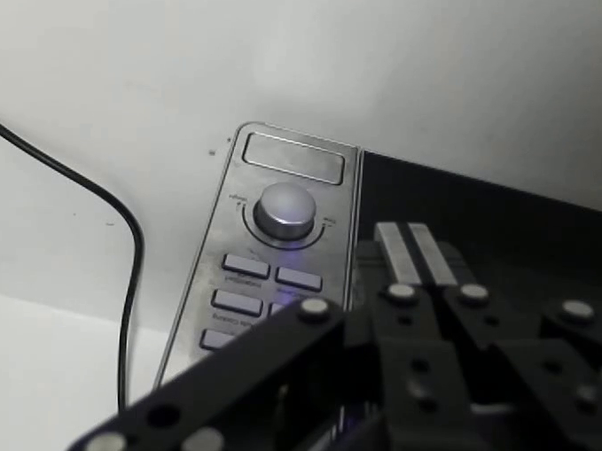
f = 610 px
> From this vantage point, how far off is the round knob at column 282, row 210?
31.5 cm
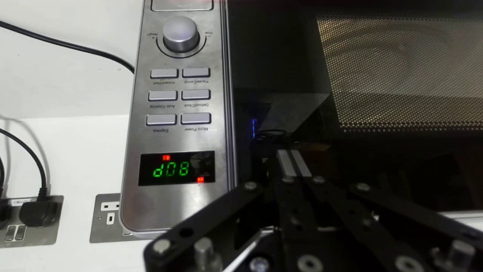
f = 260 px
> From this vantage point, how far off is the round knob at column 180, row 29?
22.5 cm
